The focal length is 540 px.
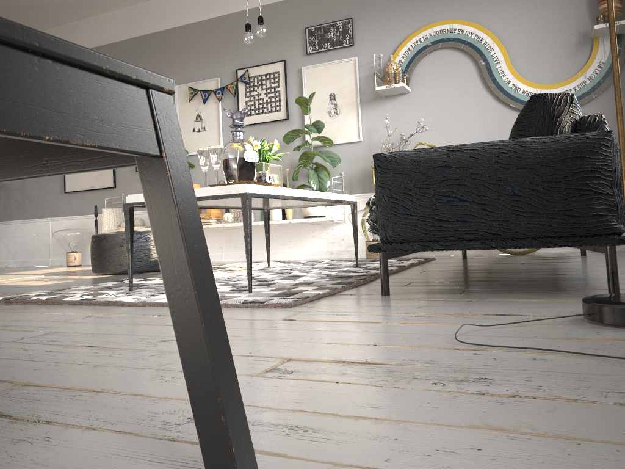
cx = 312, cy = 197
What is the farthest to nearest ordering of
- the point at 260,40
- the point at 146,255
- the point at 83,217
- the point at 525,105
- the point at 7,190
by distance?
1. the point at 7,190
2. the point at 83,217
3. the point at 260,40
4. the point at 146,255
5. the point at 525,105

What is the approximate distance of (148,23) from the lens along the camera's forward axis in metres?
6.21

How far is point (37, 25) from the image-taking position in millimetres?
6737

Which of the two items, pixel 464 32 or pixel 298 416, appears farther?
pixel 464 32

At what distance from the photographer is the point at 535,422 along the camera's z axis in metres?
0.75

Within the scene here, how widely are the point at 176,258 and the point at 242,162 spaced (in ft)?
6.75

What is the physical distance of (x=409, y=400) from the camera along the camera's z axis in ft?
2.88

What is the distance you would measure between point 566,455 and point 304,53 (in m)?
5.05

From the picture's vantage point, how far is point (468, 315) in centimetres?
166

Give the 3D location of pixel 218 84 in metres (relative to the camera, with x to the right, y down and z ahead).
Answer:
(-1.00, -1.20, 5.74)

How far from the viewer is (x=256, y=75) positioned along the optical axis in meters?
5.56

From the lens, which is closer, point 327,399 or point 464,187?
point 327,399

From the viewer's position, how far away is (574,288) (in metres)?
2.12

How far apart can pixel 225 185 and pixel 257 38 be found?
341 cm

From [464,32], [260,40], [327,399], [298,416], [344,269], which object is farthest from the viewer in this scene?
[260,40]

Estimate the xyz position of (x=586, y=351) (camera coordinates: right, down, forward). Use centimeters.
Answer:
(58, 32, 114)

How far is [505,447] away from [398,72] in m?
4.39

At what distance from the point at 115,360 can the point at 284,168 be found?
13.8ft

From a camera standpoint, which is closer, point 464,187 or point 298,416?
point 298,416

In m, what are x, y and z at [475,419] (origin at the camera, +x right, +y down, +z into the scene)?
(0.23, 0.32, 0.78)

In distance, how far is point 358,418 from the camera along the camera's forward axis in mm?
804

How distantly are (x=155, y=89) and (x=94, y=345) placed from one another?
44.3 inches

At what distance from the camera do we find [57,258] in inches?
263
